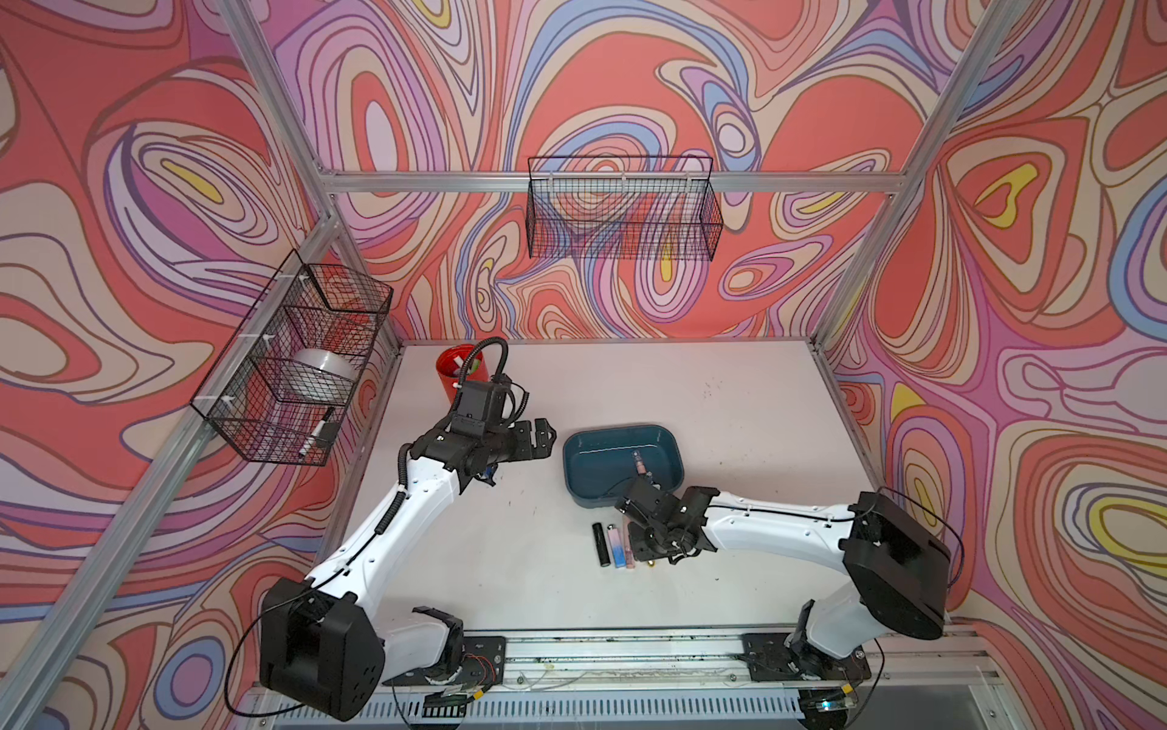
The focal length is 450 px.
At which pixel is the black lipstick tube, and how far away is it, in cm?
(602, 549), 85.8 cm
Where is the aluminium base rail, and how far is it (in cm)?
(760, 668), 71.8 cm
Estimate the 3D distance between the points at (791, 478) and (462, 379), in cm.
74.2
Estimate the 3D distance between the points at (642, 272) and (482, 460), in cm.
69.5
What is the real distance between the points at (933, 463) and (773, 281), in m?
0.53
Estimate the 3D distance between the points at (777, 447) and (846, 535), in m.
0.58
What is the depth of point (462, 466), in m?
0.56
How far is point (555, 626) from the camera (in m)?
0.79
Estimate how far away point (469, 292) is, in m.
1.14
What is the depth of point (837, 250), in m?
1.06
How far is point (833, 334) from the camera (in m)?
1.22
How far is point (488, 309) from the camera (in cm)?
118.4
